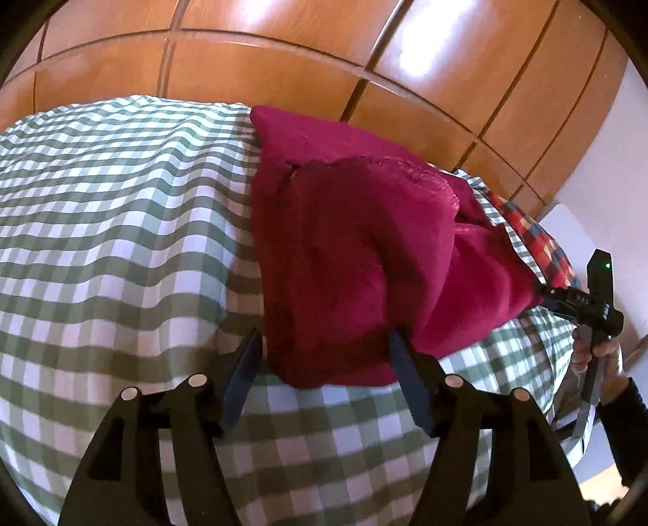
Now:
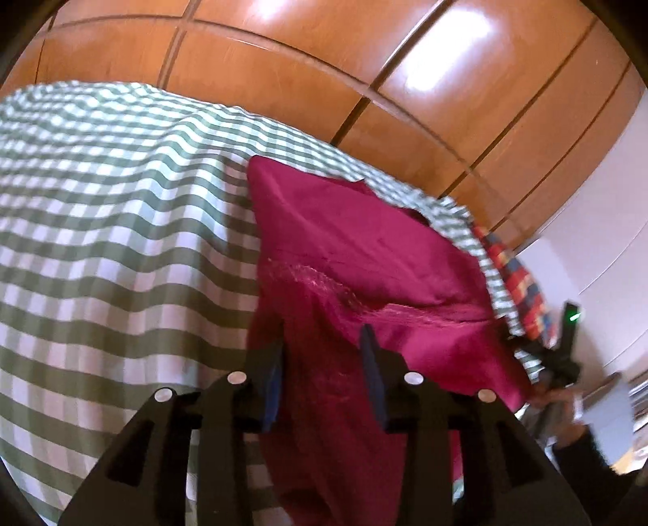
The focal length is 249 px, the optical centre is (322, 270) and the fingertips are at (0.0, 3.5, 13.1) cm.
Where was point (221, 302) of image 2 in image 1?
[239, 271]
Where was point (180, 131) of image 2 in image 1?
[185, 128]
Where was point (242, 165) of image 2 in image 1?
[250, 150]
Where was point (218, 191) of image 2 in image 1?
[229, 173]
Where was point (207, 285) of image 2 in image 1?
[223, 253]
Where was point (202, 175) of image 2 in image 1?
[212, 160]
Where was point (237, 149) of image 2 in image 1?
[244, 137]
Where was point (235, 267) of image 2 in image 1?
[250, 237]
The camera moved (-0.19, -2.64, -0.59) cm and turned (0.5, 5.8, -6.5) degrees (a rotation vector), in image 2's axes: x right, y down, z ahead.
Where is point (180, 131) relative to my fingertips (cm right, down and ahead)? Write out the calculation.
Match in image 1: (185, 128)
Lens distortion: too large to triangulate
Depth by eye ≈ 21.6 cm
Right of the camera ≈ -16.2 cm
Down from the camera ≈ -15.9 cm
From the fingertips = (right, down, depth) − fingertips = (-16.2, -15.9, 21.6) − (0.0, 3.5, 13.1) = (-16.2, -19.4, 8.5) cm
Is that point where the fingertips would close? no
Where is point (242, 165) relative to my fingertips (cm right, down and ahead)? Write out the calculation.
Match in image 1: (250, 150)
Lens distortion: too large to triangulate
Depth by eye ≈ 25.0 cm
Right of the camera ≈ -8.9 cm
Down from the camera ≈ -11.8 cm
From the fingertips = (right, down, depth) − fingertips = (-8.9, -11.8, 25.0) − (0.0, 3.5, 13.1) = (-8.9, -15.3, 11.9) cm
Is that point where the fingertips would close? no
